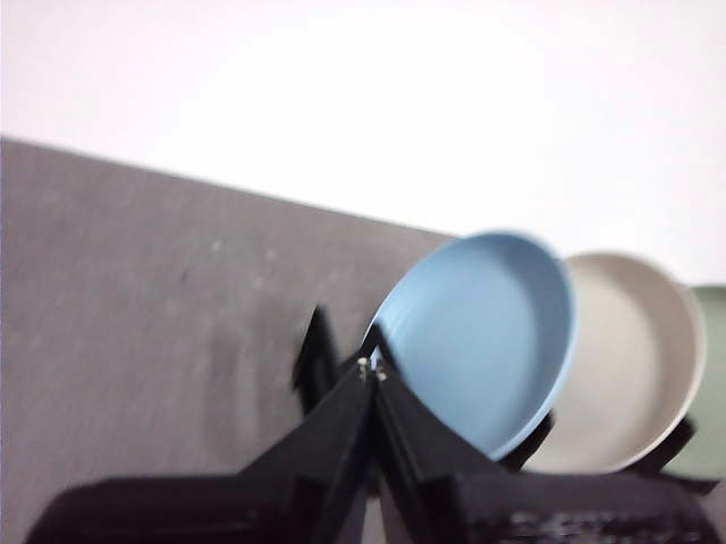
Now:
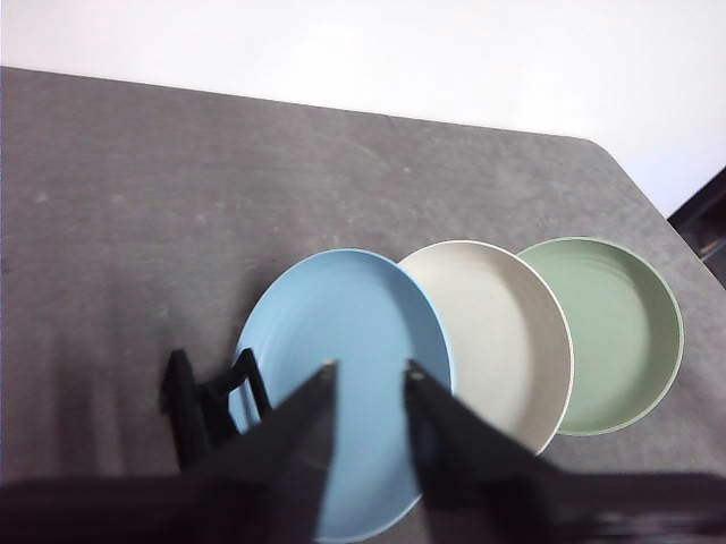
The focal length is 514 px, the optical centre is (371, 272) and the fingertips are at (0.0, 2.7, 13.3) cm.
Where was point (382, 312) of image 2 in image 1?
[511, 295]
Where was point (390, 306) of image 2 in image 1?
[519, 289]
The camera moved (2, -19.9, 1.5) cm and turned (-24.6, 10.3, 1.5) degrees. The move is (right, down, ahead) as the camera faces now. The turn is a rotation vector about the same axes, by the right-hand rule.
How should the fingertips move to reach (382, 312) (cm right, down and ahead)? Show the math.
Match in image 1: (511, 295)
Lens distortion: small
Without the rotation = (511, 295) rotated by (24.6, -10.3, -1.5) degrees = (419, 64)
Disparity in y = 64 − 312 = -248 px
Pixels from centre = 64 − 272 = -208 px
Depth = (focal length × move down − pixels from centre × move ahead) / disparity = (514 × (-19.9) − (-208) × 1.5) / (-248) = (-10228.6 − (-312)) / (-248) = -9916.6 / (-248) = 40.0 cm
Right of the camera = (x − centre x) × depth / focal length = (382 − 371) × 40.0 / 514 = 0.9 cm
Down from the camera = (y − centre y) × depth / focal length = (312 − 272) × 40.0 / 514 = 3.1 cm
From the fingertips = (right, down, depth) − fingertips = (0.9, 3.1, 40.0) − (0.0, 2.7, 13.3) = (0.9, 0.4, 26.7) cm
Between the fingers? no
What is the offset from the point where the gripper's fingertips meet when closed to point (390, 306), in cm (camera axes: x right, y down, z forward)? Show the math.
Match in image 1: (519, 289)
Lens distortion: small
Without the rotation = (519, 289) rotated by (24.6, -10.3, -1.5) degrees = (427, 57)
Disparity in y = 57 − 306 = -249 px
Pixels from centre = 57 − 272 = -215 px
Depth = (focal length × move down − pixels from centre × move ahead) / disparity = (514 × (-19.9) − (-215) × 1.5) / (-249) = (-10228.6 − (-322.5)) / (-249) = -9906.1 / (-249) = 39.8 cm
Right of the camera = (x − centre x) × depth / focal length = (390 − 371) × 39.8 / 514 = 1.5 cm
Down from the camera = (y − centre y) × depth / focal length = (306 − 272) × 39.8 / 514 = 2.6 cm
From the fingertips = (right, down, depth) − fingertips = (1.5, 2.6, 39.8) − (0.0, 2.7, 13.3) = (1.5, -0.1, 26.5) cm
Between the fingers? no
